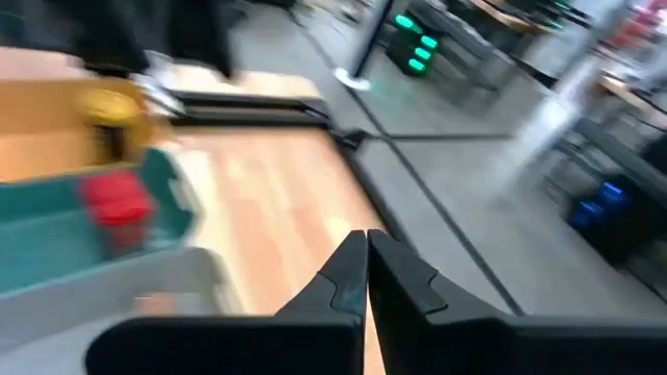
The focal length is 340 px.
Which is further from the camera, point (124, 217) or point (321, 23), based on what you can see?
point (321, 23)

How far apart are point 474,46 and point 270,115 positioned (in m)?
3.002

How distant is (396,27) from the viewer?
3.324 metres

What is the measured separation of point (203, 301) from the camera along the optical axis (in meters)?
0.373

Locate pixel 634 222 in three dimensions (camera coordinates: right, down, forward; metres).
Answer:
(1.899, 0.232, 2.112)

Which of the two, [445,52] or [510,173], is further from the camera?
[445,52]

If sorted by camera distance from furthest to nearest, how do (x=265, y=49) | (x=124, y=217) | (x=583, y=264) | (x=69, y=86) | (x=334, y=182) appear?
1. (x=265, y=49)
2. (x=583, y=264)
3. (x=334, y=182)
4. (x=69, y=86)
5. (x=124, y=217)

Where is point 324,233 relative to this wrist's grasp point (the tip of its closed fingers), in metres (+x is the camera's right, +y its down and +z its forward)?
(-0.023, 0.053, 0.398)

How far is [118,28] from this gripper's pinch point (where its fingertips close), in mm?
179

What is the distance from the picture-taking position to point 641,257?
220.5 cm

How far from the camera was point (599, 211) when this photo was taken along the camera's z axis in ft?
7.411

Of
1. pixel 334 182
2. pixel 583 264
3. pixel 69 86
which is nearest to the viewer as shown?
pixel 69 86

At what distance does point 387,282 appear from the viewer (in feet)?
0.261

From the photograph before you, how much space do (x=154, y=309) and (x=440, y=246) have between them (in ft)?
5.491

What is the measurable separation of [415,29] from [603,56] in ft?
5.765

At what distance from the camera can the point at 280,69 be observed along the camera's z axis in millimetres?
2445

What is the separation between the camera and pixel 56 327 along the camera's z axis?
306mm

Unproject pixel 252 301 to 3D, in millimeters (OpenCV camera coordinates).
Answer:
(-95, 137, 399)

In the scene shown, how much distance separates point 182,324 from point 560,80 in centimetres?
429.5

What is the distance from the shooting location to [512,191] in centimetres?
244.1

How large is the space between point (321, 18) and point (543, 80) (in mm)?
2471

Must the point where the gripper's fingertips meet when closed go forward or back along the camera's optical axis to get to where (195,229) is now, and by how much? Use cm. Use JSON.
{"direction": "forward", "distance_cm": 23.7}

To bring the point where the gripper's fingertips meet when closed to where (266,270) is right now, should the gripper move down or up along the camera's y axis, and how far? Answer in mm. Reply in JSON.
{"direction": "down", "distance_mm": 90}

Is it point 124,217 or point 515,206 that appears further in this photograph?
point 515,206

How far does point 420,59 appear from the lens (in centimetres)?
320.9

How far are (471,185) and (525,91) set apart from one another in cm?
264.3

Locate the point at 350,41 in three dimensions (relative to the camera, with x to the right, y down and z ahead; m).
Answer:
(0.172, -1.420, 3.314)
